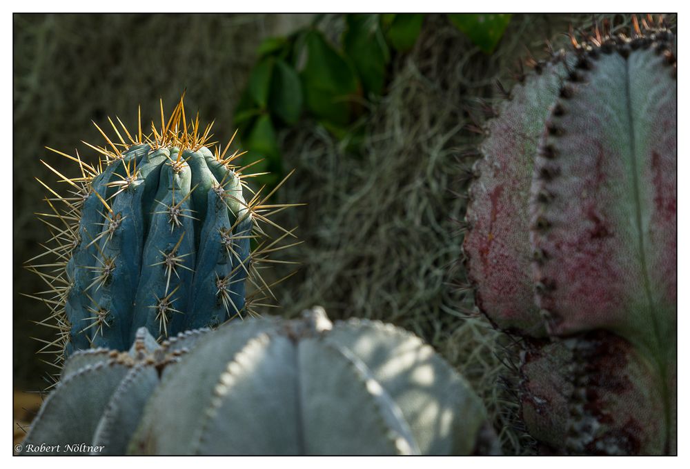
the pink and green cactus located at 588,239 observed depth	51 centimetres
